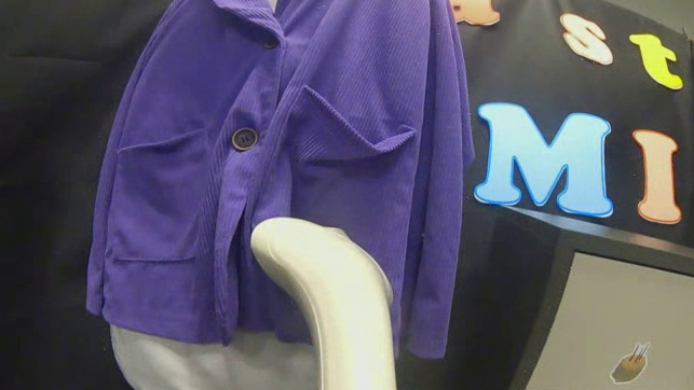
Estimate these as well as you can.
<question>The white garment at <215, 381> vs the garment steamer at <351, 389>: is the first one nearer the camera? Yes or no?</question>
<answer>no</answer>
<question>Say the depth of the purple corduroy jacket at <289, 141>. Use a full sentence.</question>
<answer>The purple corduroy jacket at <289, 141> is at a depth of 28.0cm.</answer>
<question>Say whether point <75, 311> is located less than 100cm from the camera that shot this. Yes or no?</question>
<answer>yes</answer>
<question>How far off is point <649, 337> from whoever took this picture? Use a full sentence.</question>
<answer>The range from the camera to point <649, 337> is 19.3cm.</answer>
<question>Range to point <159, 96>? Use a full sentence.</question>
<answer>From the viewpoint of this photo, point <159, 96> is 34.7cm away.</answer>
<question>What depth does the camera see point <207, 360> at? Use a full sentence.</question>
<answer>Point <207, 360> lies at roughly 30.3cm from the camera.</answer>
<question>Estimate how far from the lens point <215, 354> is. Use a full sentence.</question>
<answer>The range from the camera to point <215, 354> is 30.1cm.</answer>
